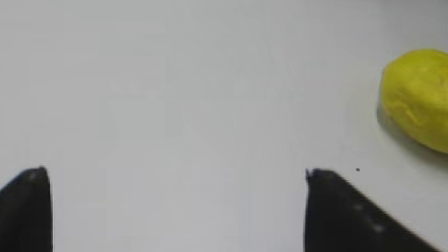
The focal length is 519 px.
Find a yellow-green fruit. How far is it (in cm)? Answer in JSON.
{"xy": [443, 102], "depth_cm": 39.0}
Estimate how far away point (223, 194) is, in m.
0.407
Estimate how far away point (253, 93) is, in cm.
46.4
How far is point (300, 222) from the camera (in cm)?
39.0
